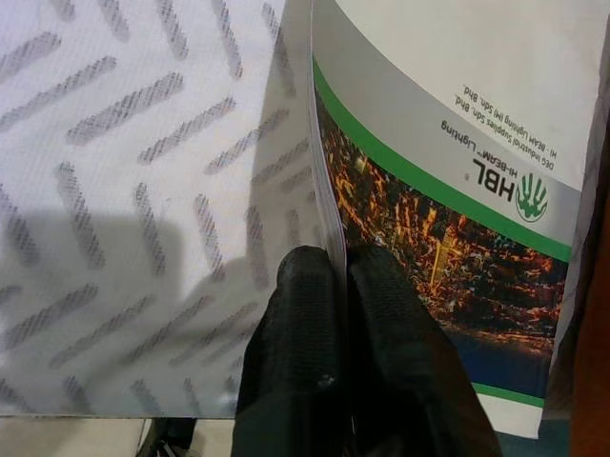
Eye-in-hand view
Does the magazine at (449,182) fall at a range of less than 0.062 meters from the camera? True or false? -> false
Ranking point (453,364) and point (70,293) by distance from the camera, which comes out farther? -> I think point (70,293).
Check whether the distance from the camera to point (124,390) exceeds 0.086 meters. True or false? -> true
